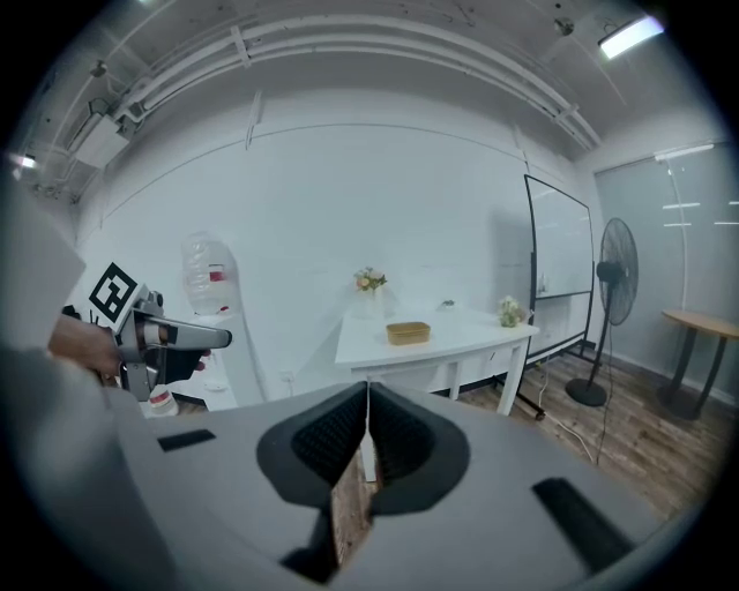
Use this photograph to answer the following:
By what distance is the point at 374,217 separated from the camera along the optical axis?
1050 mm

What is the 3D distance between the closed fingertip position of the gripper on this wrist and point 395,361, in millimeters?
461

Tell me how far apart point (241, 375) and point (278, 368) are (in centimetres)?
25.5

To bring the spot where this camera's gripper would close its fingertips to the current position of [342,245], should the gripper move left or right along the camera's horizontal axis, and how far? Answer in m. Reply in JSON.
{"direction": "left", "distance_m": 0.186}

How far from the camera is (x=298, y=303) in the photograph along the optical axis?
3.457 ft

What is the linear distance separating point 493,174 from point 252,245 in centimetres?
193.8

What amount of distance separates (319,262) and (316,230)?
0.671 feet

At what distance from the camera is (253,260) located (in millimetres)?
986

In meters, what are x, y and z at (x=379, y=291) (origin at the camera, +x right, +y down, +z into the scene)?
(0.033, -0.030, 0.967)

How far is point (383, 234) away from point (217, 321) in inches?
44.17

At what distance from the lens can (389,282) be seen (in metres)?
1.11

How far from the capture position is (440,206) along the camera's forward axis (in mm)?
1094

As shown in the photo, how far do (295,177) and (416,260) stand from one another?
3.215 feet

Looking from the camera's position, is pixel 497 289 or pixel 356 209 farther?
pixel 497 289

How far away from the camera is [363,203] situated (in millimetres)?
1031

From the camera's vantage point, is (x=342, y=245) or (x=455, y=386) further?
(x=455, y=386)

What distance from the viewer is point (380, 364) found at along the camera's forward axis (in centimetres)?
53.0

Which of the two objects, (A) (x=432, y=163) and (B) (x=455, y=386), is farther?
(B) (x=455, y=386)

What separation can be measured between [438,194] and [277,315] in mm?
1372

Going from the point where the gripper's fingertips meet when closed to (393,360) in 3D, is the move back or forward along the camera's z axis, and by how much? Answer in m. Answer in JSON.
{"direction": "forward", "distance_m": 0.426}

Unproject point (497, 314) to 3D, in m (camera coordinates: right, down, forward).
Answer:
(1.015, 0.145, 1.250)

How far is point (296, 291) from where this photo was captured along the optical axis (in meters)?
1.04

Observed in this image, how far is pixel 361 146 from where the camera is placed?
3.211ft

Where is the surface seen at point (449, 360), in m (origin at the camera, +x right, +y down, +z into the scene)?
(0.280, 0.234, 0.587)

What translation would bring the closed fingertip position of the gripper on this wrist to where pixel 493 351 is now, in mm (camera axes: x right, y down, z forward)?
(503, 173, 512)
